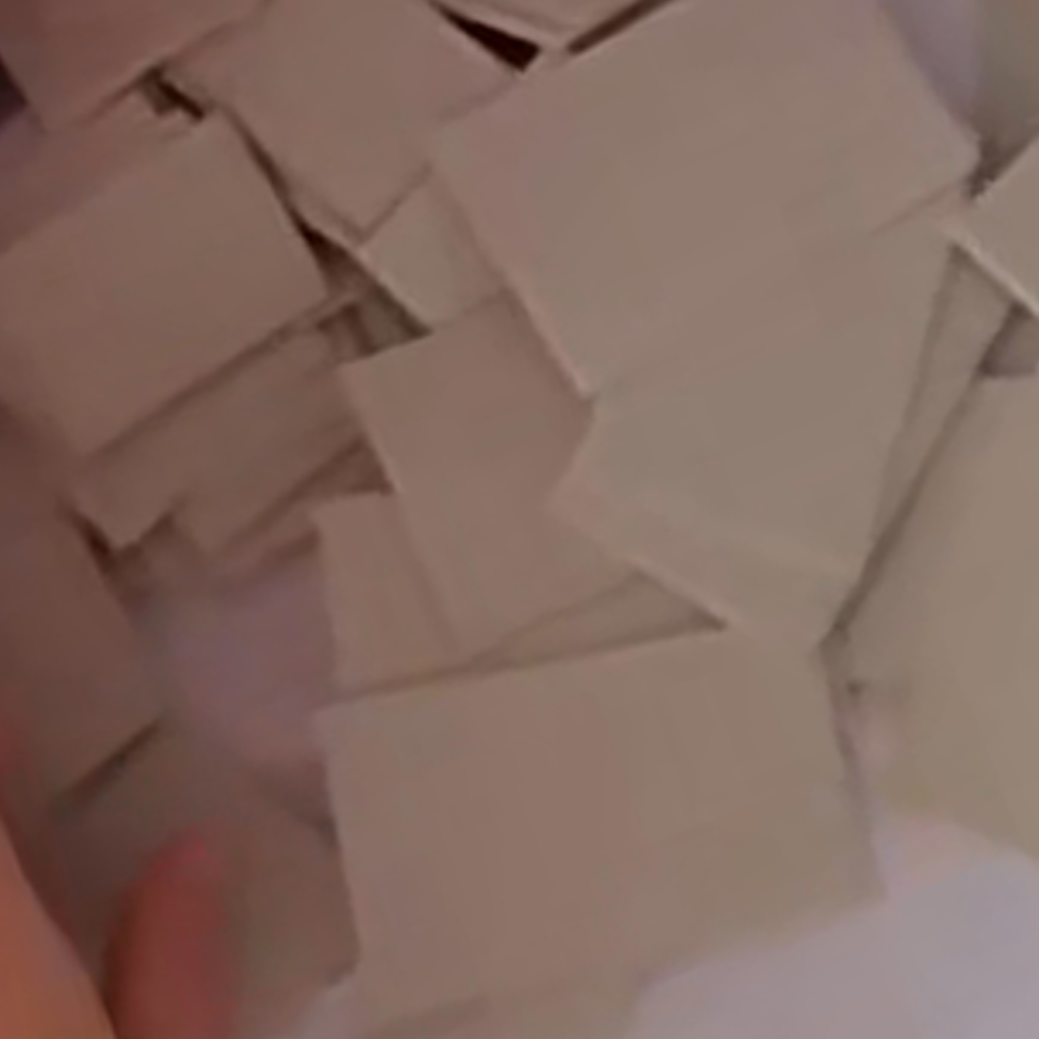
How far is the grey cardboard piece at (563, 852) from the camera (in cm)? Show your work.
Edges: (341, 870), (849, 773)
True size ≈ 9.0 cm
Size in pixels = √((849 − 341)² + (870 − 773)²) = 517 px
Focal length ≈ 2670 px
Distance = focal length × true size ÷ size in pixels = 2670 × 9.0 ÷ 517 = 46.5 cm
